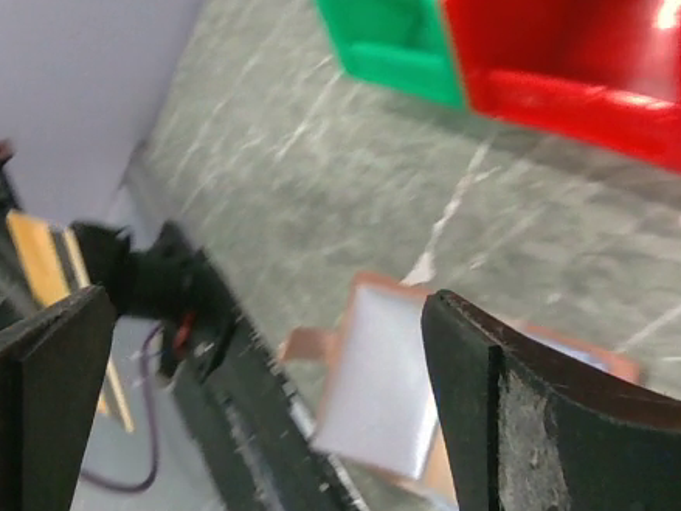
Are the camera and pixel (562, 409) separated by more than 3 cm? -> Yes
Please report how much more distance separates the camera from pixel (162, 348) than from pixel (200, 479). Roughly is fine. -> 10 cm
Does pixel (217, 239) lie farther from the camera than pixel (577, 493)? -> Yes
